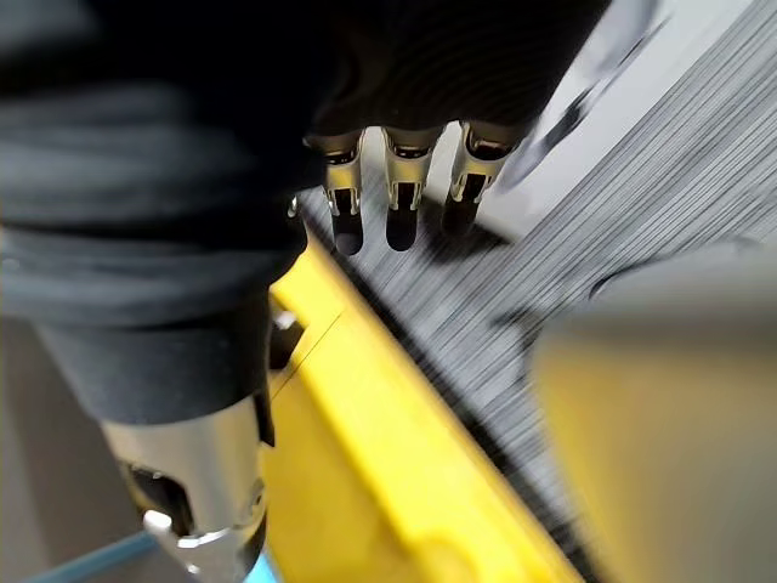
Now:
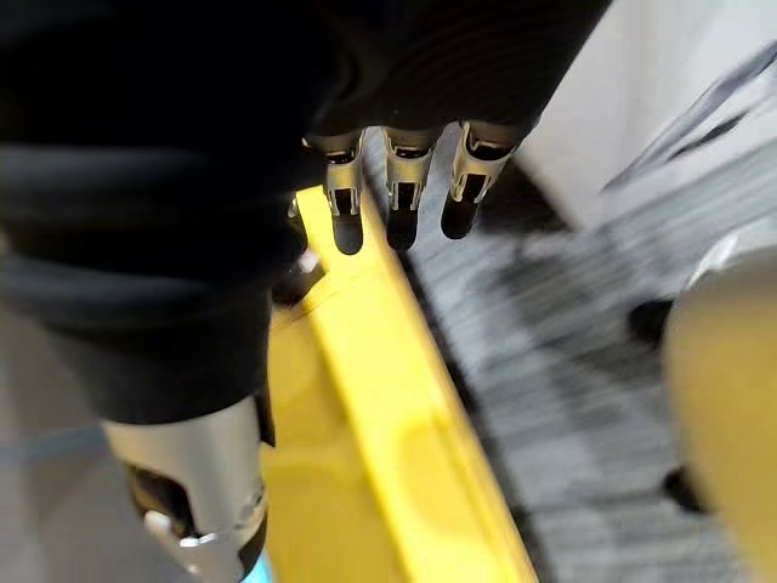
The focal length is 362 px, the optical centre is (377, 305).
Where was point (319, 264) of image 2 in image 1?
[297, 321]
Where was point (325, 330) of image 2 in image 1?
[314, 379]
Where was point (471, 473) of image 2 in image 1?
[483, 482]
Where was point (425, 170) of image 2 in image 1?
on the gripper
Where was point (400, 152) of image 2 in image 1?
on the gripper
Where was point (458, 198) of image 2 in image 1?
on the gripper
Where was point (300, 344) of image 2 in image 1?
[295, 398]
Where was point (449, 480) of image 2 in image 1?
[457, 489]
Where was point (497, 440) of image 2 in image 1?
[512, 453]
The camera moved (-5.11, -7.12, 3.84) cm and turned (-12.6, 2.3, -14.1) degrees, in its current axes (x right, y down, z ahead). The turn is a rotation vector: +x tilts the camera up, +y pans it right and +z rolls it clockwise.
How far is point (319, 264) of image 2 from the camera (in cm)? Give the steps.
Match in image 1: (297, 321)
Lens distortion: small
With the camera's turn undone = (297, 321) rotated by (12.6, -2.3, 14.1) degrees = (288, 219)
Parallax in y = 219 - 264 = -45 px
Pixels from centre = 219 - 305 = -86 px
Depth = (focal length × move down - pixels from centre × move ahead) / parallax = (362 × (-7.12) - (-86) × 3.84) / (-45) = (-2577.44 - (-330.24)) / (-45) = -2247.2 / (-45) = 49.9 cm
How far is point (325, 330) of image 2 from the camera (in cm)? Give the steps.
Match in image 1: (314, 379)
Lens distortion: small
With the camera's turn undone = (314, 379) rotated by (12.6, -2.3, 14.1) degrees = (294, 280)
Parallax in y = 280 - 330 = -50 px
Pixels from centre = 280 - 305 = -25 px
Depth = (focal length × move down - pixels from centre × move ahead) / parallax = (362 × (-7.12) - (-25) × 3.84) / (-50) = (-2577.44 - (-96)) / (-50) = -2481.44 / (-50) = 49.6 cm
